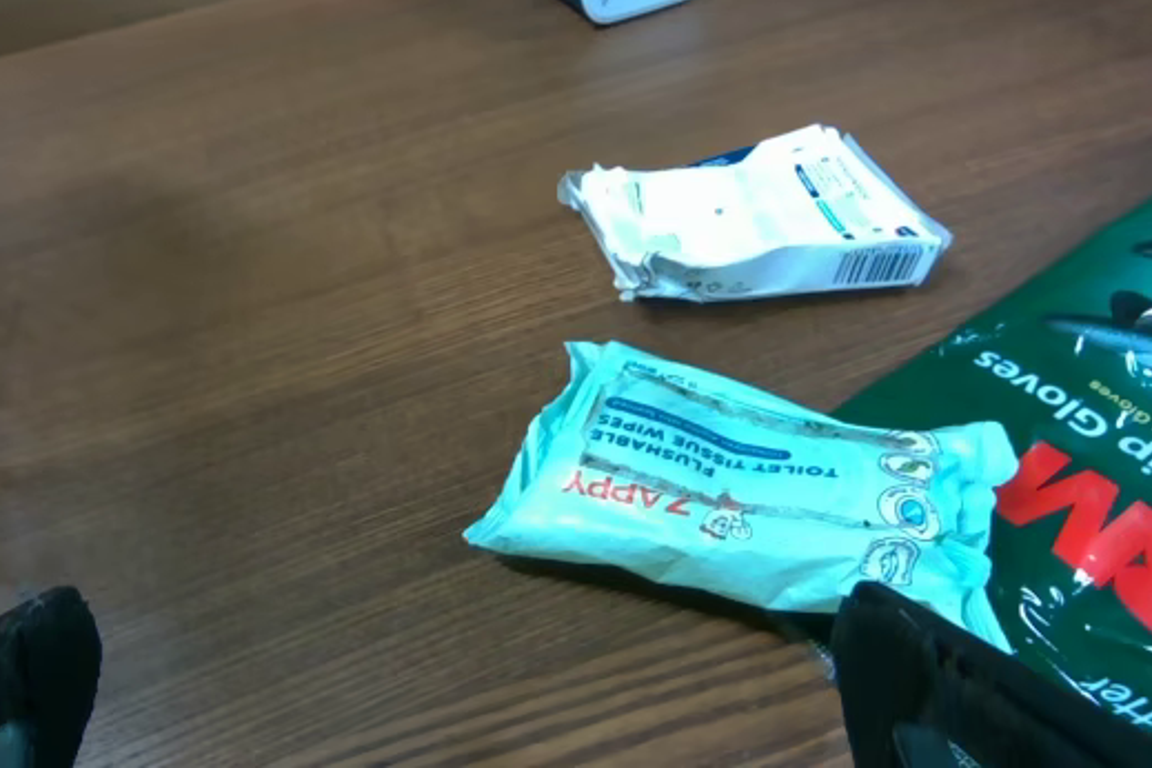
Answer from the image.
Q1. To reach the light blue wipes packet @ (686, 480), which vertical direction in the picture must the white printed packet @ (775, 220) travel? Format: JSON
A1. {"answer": "down"}

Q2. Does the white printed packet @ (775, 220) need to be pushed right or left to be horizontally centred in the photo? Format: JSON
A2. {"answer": "left"}

